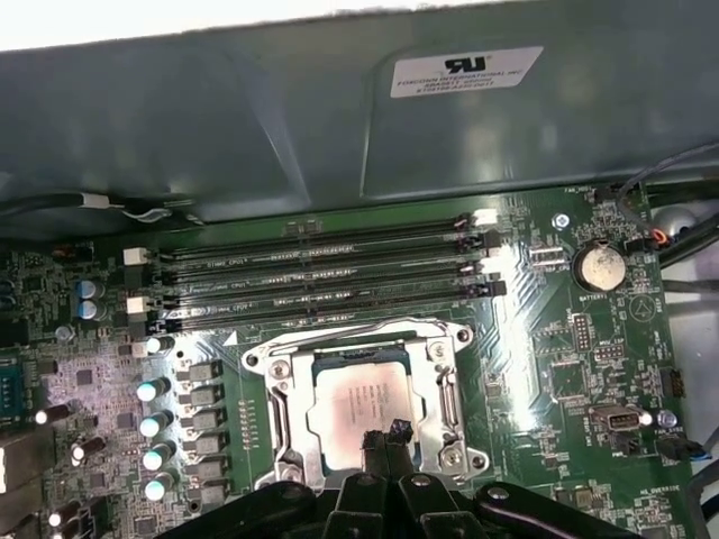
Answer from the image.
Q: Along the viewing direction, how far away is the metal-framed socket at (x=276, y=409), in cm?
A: about 19.4 centimetres
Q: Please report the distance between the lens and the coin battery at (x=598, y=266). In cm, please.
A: about 20.0 centimetres
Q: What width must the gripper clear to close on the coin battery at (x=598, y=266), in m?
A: about 0.024 metres
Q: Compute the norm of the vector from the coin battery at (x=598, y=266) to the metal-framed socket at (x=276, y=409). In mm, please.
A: about 157 millimetres
